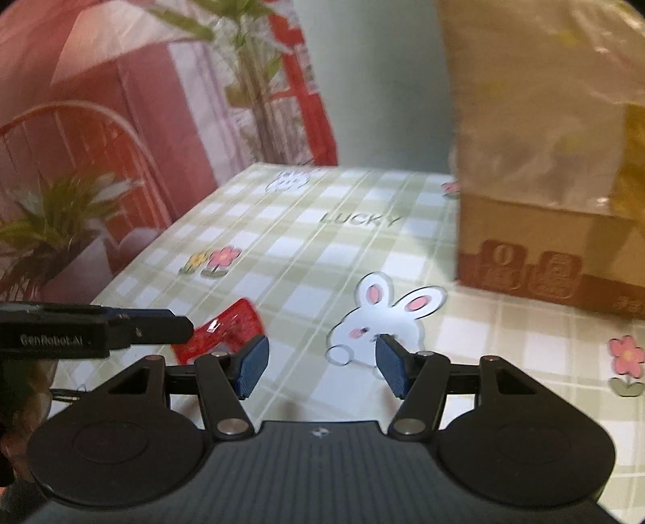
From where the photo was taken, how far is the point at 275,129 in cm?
64.6

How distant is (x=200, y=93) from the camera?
0.472 m

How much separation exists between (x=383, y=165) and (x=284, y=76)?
0.697 meters

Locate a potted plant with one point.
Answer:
(61, 217)

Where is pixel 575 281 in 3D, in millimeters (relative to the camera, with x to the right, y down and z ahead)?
(184, 12, 161)

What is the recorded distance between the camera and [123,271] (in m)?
0.384

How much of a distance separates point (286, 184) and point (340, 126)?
29.22 inches

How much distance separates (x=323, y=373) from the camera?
0.660ft

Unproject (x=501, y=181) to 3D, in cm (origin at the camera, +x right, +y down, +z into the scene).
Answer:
(10.8, -5.1, 15.3)

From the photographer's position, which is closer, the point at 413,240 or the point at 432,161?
the point at 413,240

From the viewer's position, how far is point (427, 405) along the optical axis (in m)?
0.063

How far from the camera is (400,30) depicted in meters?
0.880

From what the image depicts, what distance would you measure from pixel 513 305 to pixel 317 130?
0.687m

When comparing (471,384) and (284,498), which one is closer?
(284,498)

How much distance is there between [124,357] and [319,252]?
232mm

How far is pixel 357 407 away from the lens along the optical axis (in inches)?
6.93

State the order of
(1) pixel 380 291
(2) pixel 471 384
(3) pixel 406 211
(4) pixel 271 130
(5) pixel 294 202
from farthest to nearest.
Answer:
(4) pixel 271 130 > (5) pixel 294 202 > (3) pixel 406 211 > (1) pixel 380 291 > (2) pixel 471 384

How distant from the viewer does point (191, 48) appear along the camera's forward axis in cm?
41.6
